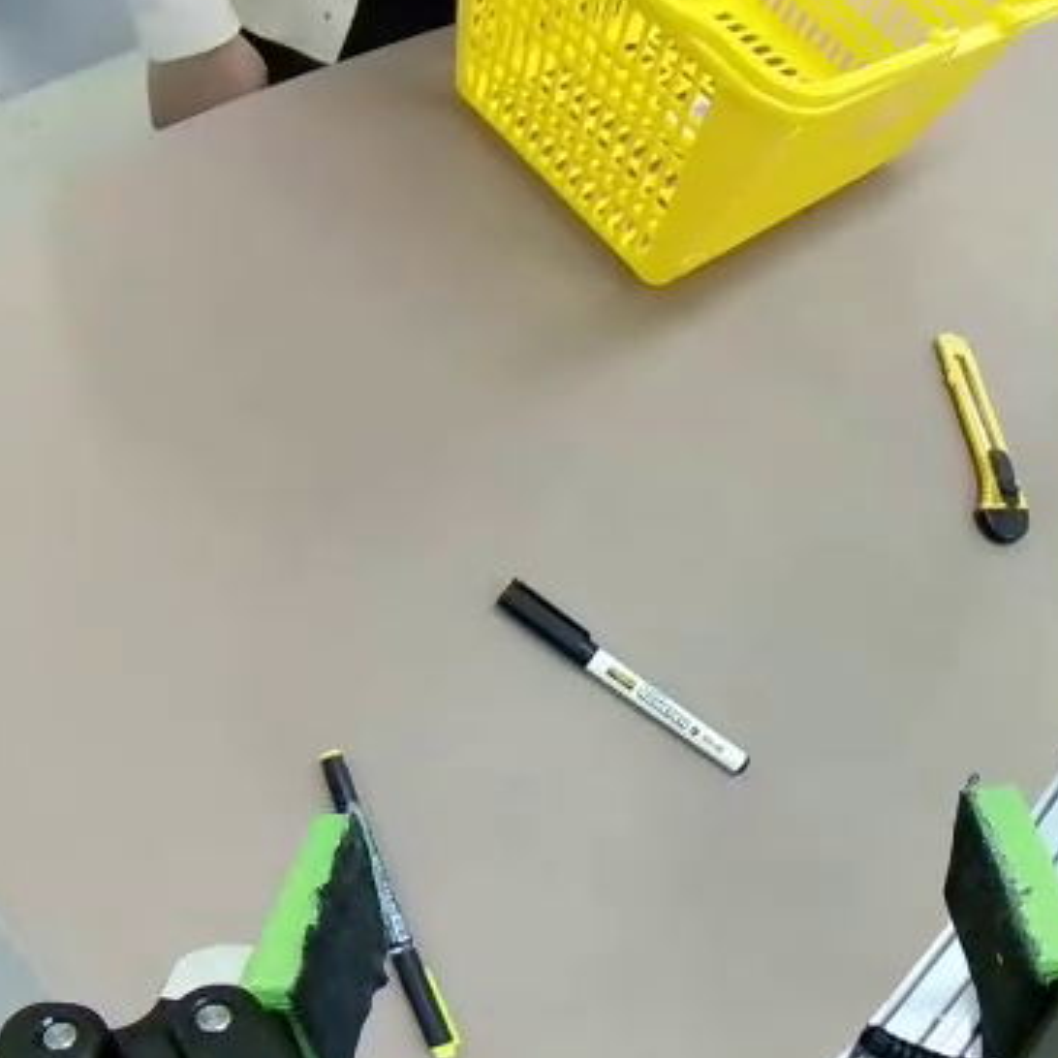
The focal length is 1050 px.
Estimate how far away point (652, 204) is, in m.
0.532
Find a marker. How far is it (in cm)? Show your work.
Pixel: (521, 603)
Opposite edges: (507, 591), (744, 769)
Size in pixels = √((744 - 507)² + (769 - 591)²) = 296 px
True size ≈ 13.6 cm
Distance = focal length × true size / size in pixels = 1050 × 13.6 / 296 = 48.2 cm
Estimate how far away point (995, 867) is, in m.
0.117
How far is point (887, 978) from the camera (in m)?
0.451
